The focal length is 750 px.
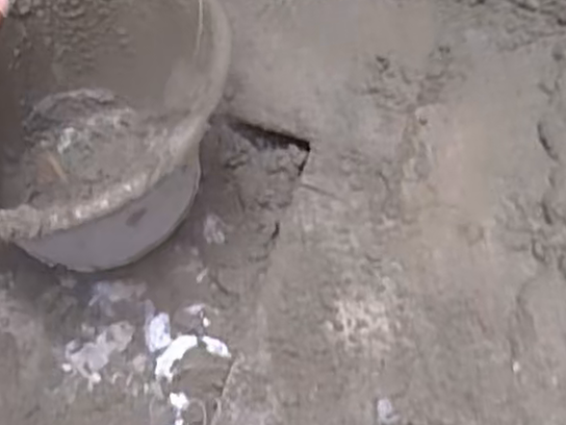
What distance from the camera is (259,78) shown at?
2.756 ft

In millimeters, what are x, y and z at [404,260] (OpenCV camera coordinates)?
(108, 44, 741)

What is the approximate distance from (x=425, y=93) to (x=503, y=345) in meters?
0.290

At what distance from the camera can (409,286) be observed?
28.66 inches

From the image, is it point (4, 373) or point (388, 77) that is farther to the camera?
point (388, 77)

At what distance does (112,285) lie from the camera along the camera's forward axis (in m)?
0.733

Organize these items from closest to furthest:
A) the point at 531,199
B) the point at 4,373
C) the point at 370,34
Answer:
the point at 4,373
the point at 531,199
the point at 370,34

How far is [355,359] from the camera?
2.225 ft

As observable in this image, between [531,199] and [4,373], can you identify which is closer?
[4,373]

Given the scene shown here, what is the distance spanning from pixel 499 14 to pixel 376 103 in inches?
9.02

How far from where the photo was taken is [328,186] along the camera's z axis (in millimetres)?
773

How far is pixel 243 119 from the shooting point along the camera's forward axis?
0.822 metres

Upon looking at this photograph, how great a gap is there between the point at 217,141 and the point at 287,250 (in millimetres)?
164

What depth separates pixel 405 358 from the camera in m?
0.687

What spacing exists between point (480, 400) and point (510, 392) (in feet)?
0.079

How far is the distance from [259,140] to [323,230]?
0.142 m

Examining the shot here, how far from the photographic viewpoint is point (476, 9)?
0.948m

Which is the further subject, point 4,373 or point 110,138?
point 110,138

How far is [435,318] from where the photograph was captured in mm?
715

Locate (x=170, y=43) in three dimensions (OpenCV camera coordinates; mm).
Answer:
(-115, -170, 737)

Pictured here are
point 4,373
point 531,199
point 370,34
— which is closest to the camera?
point 4,373

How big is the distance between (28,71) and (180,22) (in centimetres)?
17.0

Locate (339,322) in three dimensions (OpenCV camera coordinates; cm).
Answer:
(4.5, 9.6, 69.8)
